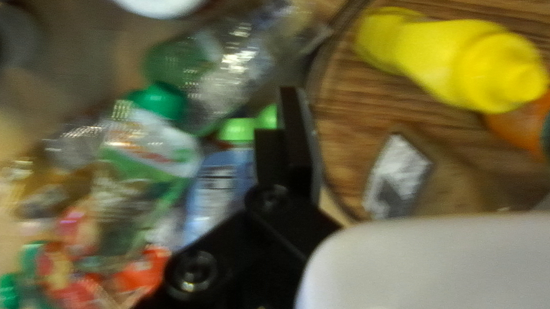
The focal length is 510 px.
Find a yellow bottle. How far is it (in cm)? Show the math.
Pixel: (472, 61)
Endpoints: (442, 101), (461, 19)
Apparent size = √((461 − 442)² + (101 − 19)²) = 84 px
True size ≈ 4.4 cm
Distance = focal length × true size / apparent size = 510 × 4.4 / 84 = 26.7 cm
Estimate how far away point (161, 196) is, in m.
0.379
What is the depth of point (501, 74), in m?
0.239
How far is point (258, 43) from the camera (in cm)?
36.7
